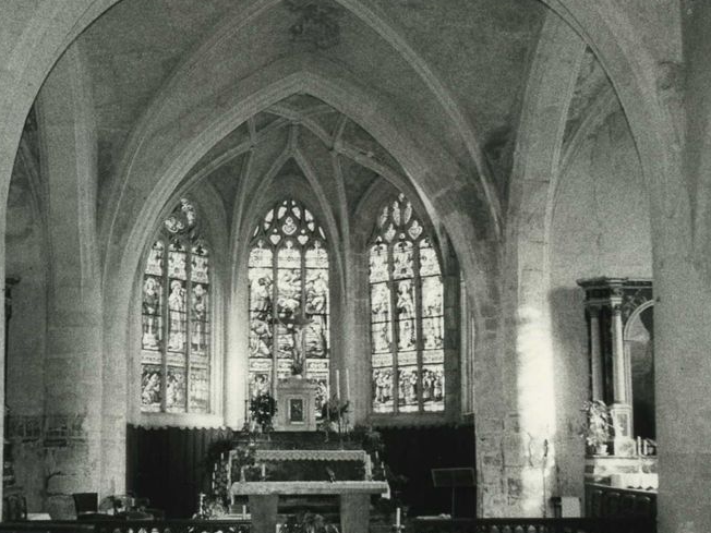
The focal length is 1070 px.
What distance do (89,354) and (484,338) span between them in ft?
20.4

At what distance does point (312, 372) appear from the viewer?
78.0 feet

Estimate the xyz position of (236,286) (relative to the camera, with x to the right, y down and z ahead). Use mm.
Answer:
(-2644, 435, 23635)

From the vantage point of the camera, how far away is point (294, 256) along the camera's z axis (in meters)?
24.4

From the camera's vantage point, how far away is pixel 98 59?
15.8 metres

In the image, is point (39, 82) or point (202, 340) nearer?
point (39, 82)

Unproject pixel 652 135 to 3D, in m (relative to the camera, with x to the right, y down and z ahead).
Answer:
(2.91, -1.28, 10.65)

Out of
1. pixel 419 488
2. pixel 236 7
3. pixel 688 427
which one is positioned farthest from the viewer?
pixel 419 488

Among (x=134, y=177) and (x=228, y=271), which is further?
(x=228, y=271)

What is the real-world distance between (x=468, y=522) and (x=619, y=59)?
481cm

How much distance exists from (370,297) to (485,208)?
6.93 meters

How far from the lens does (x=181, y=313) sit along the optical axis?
75.2 feet

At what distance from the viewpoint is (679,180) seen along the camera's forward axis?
412 inches

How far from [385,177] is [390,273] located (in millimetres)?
2657

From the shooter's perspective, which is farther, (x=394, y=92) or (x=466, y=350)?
(x=466, y=350)

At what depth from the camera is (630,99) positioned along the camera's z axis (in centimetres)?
1083

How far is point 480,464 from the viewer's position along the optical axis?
16.9 m

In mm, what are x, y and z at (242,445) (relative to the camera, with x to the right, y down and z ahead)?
(-1809, 2867, 17069)

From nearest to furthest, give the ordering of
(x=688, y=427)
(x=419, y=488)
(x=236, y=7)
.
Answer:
1. (x=688, y=427)
2. (x=236, y=7)
3. (x=419, y=488)

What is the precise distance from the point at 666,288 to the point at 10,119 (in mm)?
6549

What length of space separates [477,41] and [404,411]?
9453 mm

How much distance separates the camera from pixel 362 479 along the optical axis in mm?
14643

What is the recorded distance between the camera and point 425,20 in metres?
15.5
